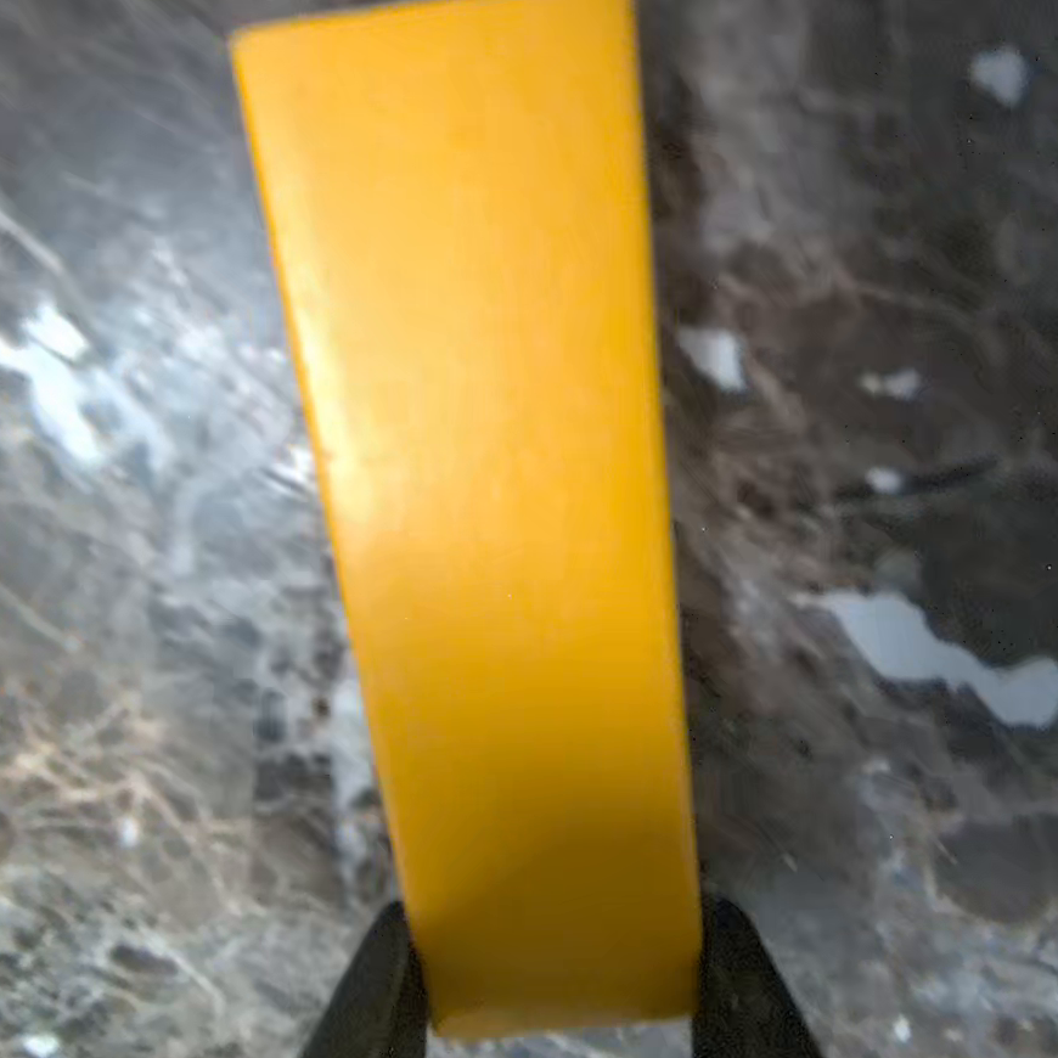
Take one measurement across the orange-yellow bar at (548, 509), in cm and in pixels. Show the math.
Actual size ≈ 3.0 cm
Endpoints: (330, 538), (667, 494)
Size in the image = √((667 - 330)² + (538 - 494)²) = 340 px
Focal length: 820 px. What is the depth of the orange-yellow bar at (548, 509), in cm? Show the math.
Depth = focal length · actual size / size in the image = 820 · 3.0 / 340 = 7.2 cm
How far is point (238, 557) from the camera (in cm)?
8.5
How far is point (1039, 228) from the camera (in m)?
0.076
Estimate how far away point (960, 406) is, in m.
0.081
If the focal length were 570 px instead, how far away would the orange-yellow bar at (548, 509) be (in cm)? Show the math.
Depth = focal length · actual size / size in the image = 570 · 3.0 / 340 = 5.0 cm
